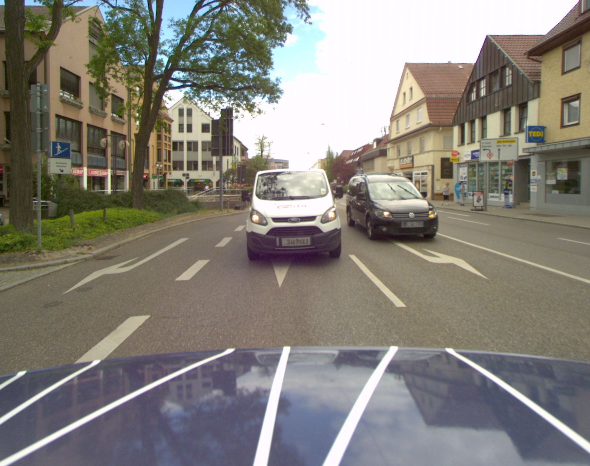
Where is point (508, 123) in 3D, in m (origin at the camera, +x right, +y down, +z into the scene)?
(13.69, -7.09, 20.01)

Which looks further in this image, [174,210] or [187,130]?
[187,130]

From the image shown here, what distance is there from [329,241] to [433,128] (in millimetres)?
27990

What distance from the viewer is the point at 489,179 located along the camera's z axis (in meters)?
21.9

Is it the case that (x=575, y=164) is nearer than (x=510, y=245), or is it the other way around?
(x=510, y=245)

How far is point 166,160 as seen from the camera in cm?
3730

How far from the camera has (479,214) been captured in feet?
57.8

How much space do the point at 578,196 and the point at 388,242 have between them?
12715 mm

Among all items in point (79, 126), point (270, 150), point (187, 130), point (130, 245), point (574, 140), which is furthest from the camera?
point (270, 150)

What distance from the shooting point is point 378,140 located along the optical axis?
2417 inches

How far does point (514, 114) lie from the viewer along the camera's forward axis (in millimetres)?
18764

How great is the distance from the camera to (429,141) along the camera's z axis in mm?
30287

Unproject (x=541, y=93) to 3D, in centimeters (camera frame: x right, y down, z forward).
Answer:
(1336, -762, 1671)

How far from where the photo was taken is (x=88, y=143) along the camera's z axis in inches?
927

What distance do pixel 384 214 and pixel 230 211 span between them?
1308 cm

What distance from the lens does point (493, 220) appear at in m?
14.5

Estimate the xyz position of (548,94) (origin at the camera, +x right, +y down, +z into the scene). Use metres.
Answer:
(13.43, -7.39, 16.38)

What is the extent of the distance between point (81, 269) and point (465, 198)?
23.4 metres

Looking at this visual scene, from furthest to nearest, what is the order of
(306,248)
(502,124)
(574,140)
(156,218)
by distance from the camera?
(502,124) → (574,140) → (156,218) → (306,248)

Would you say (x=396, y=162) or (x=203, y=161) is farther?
(x=203, y=161)

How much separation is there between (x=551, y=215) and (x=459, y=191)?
735 centimetres

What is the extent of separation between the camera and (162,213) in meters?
16.1

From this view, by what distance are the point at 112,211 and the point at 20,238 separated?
5.89 meters
